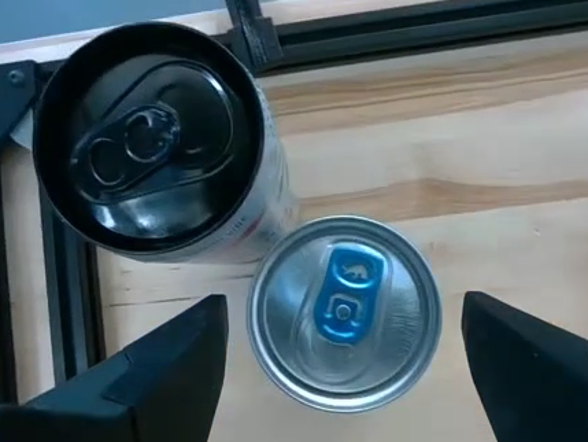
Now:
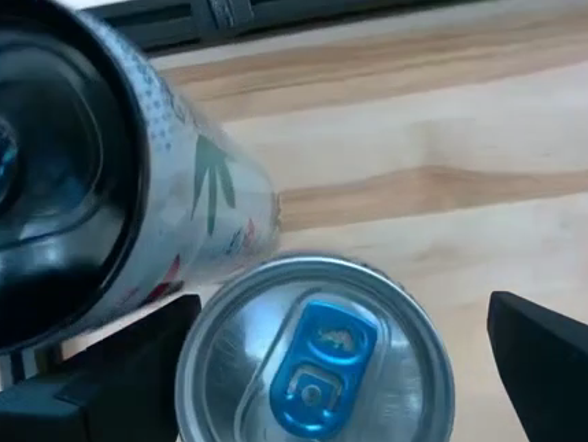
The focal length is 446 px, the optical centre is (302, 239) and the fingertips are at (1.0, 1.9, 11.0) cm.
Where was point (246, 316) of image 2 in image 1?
[299, 261]
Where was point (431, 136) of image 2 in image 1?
[425, 154]
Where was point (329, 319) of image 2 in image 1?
[351, 257]
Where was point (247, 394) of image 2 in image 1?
[298, 315]
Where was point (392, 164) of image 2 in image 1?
[394, 177]
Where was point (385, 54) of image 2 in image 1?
[388, 87]
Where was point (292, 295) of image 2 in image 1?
[326, 244]
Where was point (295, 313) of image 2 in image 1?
[328, 256]
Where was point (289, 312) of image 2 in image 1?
[325, 255]
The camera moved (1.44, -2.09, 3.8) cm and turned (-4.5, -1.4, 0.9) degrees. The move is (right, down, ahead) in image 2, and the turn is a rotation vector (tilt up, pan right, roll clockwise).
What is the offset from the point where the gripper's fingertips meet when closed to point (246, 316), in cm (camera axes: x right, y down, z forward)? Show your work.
Match in image 1: (299, 261)
Lens distortion: small
Corrected for the turn = (299, 261) rotated by (4.5, 1.4, -0.9) degrees = (310, 226)
Disparity in y = 226 - 316 = -90 px
Pixels from centre = 226 - 239 = -13 px
Depth = (focal length * move down - pixels from centre * move ahead) / disparity = (446 * (-2.09) - (-13) * 3.8) / (-90) = (-932.14 - (-49.4)) / (-90) = -882.74 / (-90) = 9.8 cm
Right of the camera = (x - centre x) * depth / focal length = (246 - 302) * 9.8 / 446 = -1.2 cm
Down from the camera = (y - centre y) * depth / focal length = (316 - 239) * 9.8 / 446 = 1.7 cm
From the fingertips = (right, down, depth) - fingertips = (-1.2, 1.7, 9.8) - (1.0, 1.9, 11.0) = (-2.2, -0.2, -1.2) cm
If I closed now, would that point be between the fingertips? maybe
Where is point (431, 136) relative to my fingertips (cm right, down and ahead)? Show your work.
Match in image 1: (425, 154)
Lens distortion: small
Corrected for the turn = (425, 154) rotated by (4.5, 1.4, -0.9) degrees = (438, 114)
Disparity in y = 114 - 136 = -22 px
Pixels from centre = 114 - 239 = -125 px
Depth = (focal length * move down - pixels from centre * move ahead) / disparity = (446 * (-2.09) - (-125) * 3.8) / (-22) = (-932.14 - (-475)) / (-22) = -457.14 / (-22) = 20.8 cm
Right of the camera = (x - centre x) * depth / focal length = (431 - 302) * 20.8 / 446 = 6.0 cm
Down from the camera = (y - centre y) * depth / focal length = (136 - 239) * 20.8 / 446 = -4.8 cm
From the fingertips = (right, down, depth) - fingertips = (6.0, -4.8, 20.8) - (1.0, 1.9, 11.0) = (5.0, -6.7, 9.8) cm
If I closed now, would that point be between the fingertips? no
